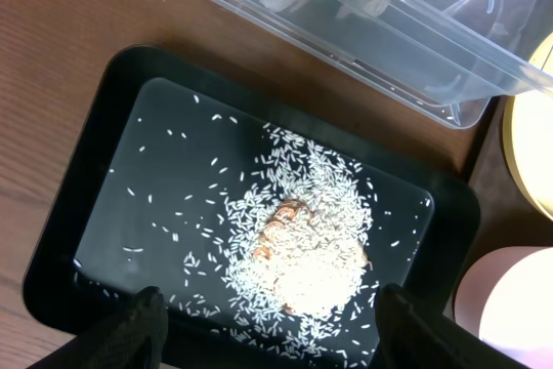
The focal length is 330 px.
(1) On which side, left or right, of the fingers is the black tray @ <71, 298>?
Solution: Left.
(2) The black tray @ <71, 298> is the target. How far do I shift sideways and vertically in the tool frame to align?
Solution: Left by 0.14 meters, down by 0.11 meters.
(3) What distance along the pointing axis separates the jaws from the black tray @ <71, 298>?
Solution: 0.11 meters.
